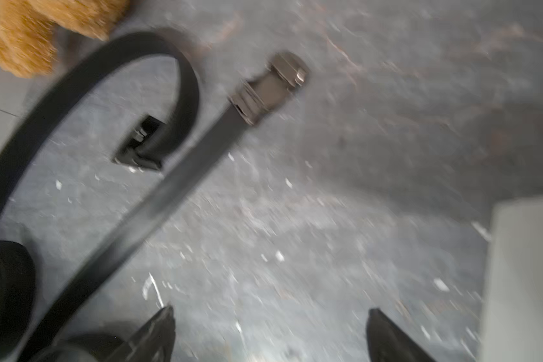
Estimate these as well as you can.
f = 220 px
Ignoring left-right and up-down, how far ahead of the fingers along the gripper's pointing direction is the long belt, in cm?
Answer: 19.0cm
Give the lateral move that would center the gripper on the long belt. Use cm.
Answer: left by 2.0cm
